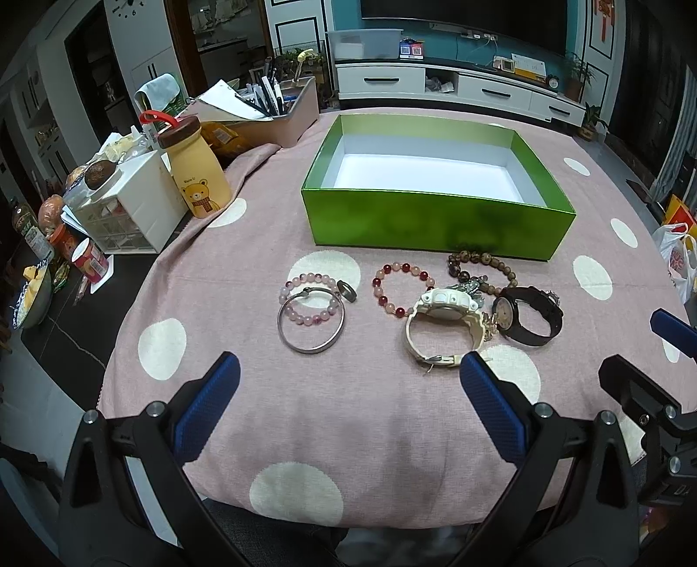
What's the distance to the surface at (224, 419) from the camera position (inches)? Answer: 7.2 in.
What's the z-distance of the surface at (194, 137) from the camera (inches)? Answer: Close to 10.5 in.
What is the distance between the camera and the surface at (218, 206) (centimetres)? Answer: Its depth is about 34.2 cm.
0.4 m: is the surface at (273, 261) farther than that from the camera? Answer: No.
